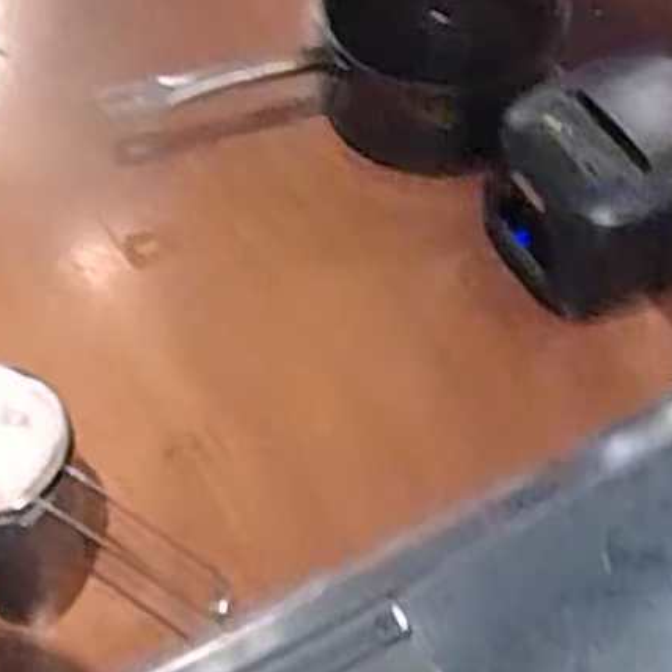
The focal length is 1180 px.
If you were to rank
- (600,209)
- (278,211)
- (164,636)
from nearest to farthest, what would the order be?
(164,636), (600,209), (278,211)

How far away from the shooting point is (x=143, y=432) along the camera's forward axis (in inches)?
31.01

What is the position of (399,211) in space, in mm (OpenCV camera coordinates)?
(48, -94, 904)

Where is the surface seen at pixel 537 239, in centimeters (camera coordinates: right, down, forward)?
(14.8, -7.1, 88.1)

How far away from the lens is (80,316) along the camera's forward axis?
855 millimetres

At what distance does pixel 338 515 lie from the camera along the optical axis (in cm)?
76.5

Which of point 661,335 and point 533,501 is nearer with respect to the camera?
point 533,501

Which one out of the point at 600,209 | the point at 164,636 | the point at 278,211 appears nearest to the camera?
the point at 164,636

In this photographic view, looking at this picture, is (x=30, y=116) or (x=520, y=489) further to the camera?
(x=30, y=116)

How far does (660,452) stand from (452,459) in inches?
5.23

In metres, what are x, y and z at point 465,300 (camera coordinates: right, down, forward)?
(0.095, -0.026, 0.878)

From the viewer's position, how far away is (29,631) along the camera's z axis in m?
0.702

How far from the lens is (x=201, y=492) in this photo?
769mm

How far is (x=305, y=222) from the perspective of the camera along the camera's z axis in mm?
898

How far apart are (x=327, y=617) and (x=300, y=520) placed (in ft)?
0.228

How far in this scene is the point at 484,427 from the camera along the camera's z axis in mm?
812

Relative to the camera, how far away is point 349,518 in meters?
0.764

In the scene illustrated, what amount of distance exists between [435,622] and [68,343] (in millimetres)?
325

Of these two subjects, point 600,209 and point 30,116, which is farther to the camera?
point 30,116

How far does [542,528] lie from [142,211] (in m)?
0.385

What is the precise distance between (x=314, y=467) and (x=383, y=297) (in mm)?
152

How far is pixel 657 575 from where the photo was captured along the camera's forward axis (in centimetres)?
72.5

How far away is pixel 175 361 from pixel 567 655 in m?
0.335
